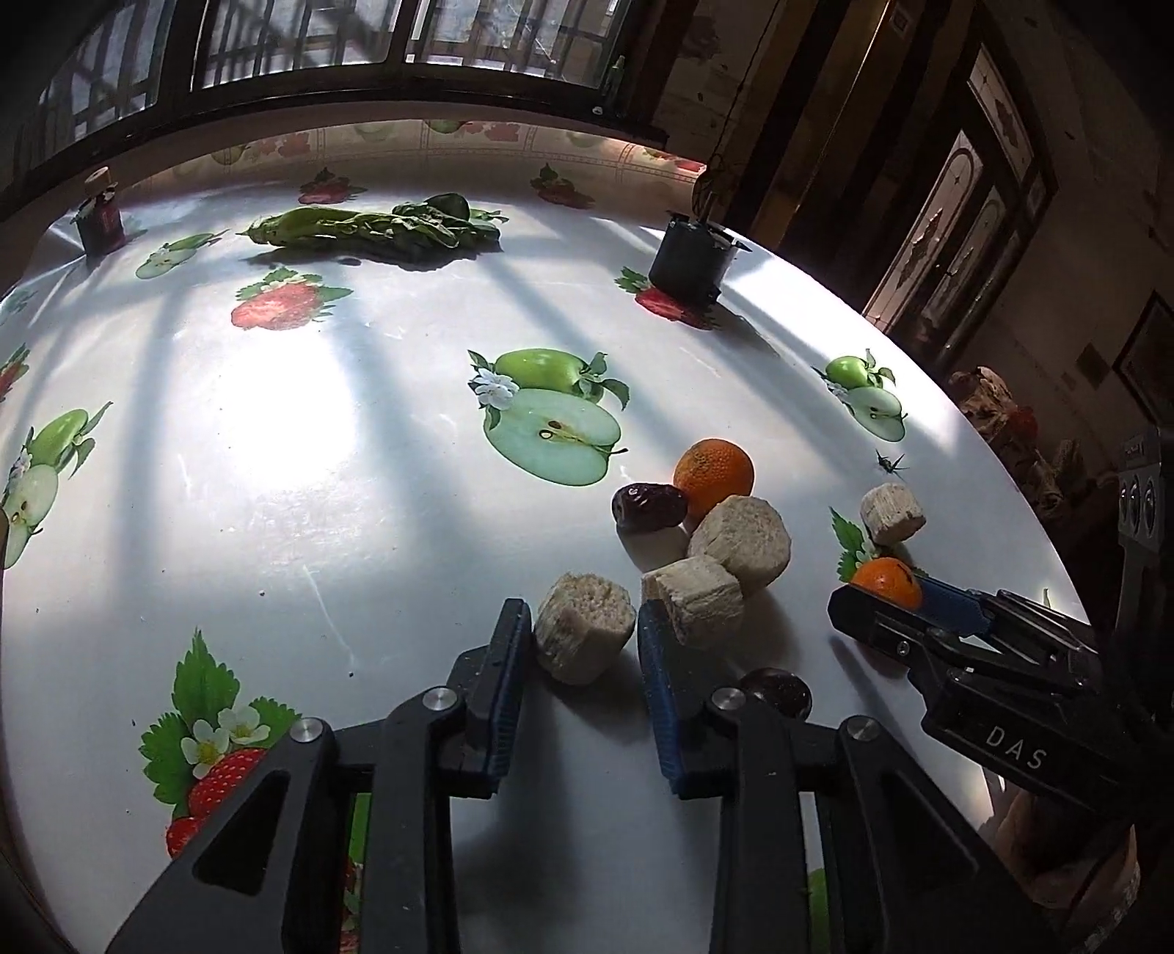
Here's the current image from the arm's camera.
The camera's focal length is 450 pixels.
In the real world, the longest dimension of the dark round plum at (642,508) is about 3cm.
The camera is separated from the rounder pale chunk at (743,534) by 14cm.
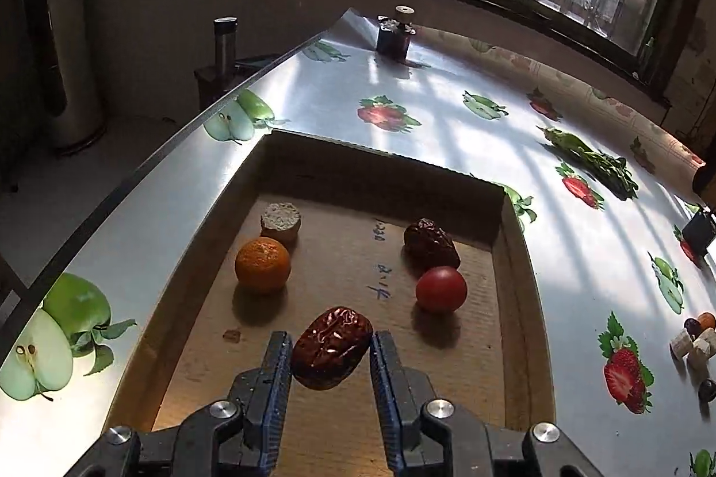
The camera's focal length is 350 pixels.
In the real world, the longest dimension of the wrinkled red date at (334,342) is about 3cm.
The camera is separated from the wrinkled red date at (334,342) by 11cm.
